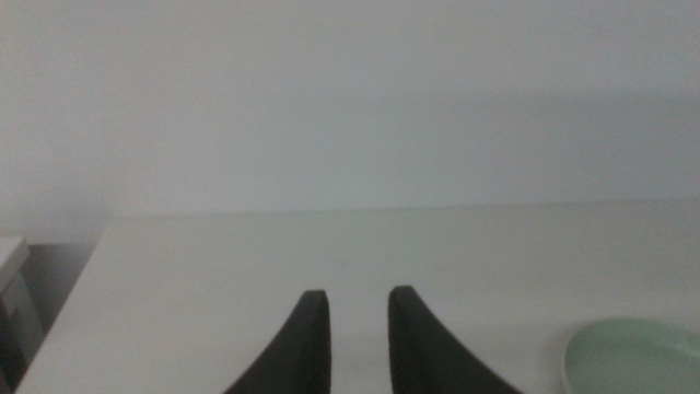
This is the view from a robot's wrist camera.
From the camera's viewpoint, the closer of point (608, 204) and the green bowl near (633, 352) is the green bowl near (633, 352).
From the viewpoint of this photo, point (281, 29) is 55 cm away.
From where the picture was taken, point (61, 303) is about 68 cm away.
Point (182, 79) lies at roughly 56 cm from the camera.
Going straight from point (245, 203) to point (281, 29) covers 22 cm.
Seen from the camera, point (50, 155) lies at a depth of 59 cm.
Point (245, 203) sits 64 cm from the camera.
